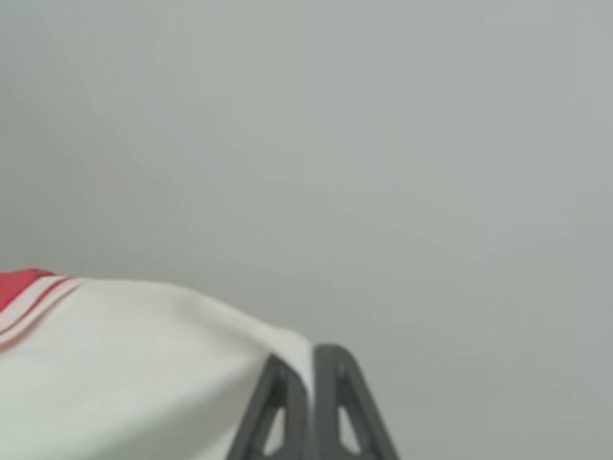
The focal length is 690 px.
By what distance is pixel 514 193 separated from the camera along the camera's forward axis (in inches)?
17.63

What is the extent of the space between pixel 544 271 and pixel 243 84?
24.0cm

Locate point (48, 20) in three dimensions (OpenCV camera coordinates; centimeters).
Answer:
(-17.9, -14.5, 49.2)

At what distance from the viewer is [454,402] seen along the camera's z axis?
53.2 cm

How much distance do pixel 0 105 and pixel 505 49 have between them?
372mm

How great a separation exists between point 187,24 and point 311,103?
0.096 metres

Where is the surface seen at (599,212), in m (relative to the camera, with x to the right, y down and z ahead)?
(0.187, -0.010, 0.435)

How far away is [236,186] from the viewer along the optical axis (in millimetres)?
506

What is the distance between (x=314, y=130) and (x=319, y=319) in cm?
15.1

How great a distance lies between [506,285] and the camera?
0.477 meters

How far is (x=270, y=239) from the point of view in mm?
517

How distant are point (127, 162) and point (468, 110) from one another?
0.833ft

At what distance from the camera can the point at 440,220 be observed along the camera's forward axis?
470 mm

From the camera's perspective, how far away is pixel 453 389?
52.7 cm

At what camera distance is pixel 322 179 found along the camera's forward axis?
19.07 inches

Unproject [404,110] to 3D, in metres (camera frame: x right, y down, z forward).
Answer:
(0.063, -0.075, 0.447)

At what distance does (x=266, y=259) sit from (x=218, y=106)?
12.0cm

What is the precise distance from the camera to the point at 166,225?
1.772 ft
